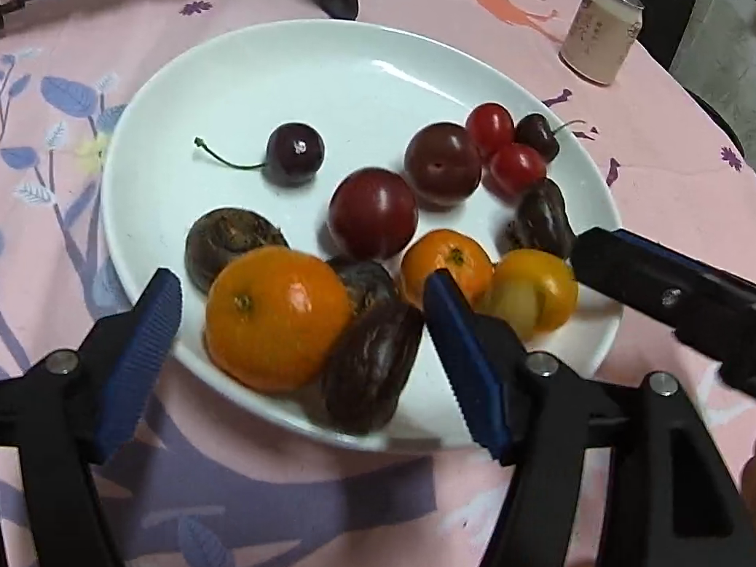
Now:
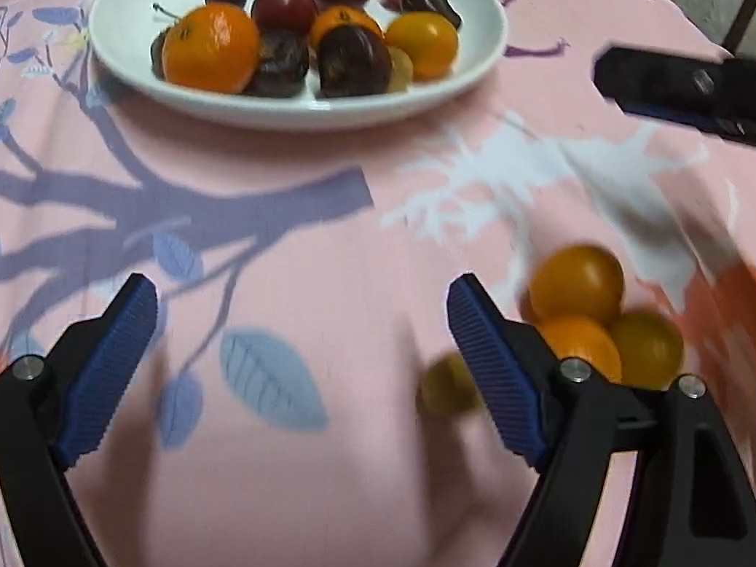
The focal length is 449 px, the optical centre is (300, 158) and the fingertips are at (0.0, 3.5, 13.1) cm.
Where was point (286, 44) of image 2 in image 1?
[377, 288]
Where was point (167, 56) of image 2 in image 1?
[213, 319]
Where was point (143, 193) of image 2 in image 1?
[166, 463]
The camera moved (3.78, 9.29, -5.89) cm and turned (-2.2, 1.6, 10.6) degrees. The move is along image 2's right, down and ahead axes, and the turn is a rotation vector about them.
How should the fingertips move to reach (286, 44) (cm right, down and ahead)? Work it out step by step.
In image 1: (377, 288)
Lens distortion: small
Without the rotation = (377, 288) rotated by (2.2, -1.6, -10.6) degrees = (384, 254)
Parallax in y = 254 - 44 = 210 px
Pixels from centre = 254 - 158 = 96 px
Depth = (focal length × move down - pixels from centre × move ahead) / parallax = (449 × 9.29 - 96 × (-5.89)) / 210 = (4171.21 - (-565.44)) / 210 = 4736.65 / 210 = 22.6 cm
Right of the camera ≈ -0.7 cm
Down from the camera ≈ -5.9 cm
From the fingertips = (right, down, depth) - fingertips = (-0.7, -5.9, 22.6) - (0.0, 3.5, 13.1) = (-0.7, -9.4, 9.5) cm
Between the fingers? no
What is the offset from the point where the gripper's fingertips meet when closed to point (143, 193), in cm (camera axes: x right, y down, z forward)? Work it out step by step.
In image 1: (166, 463)
Lens distortion: too large to triangulate
Depth by eye ≈ 18.9 cm
Right of the camera ≈ -6.9 cm
Down from the camera ≈ 1.5 cm
From the fingertips = (right, down, depth) - fingertips = (-6.9, 1.5, 18.9) - (0.0, 3.5, 13.1) = (-6.9, -2.0, 5.8) cm
Between the fingers? no
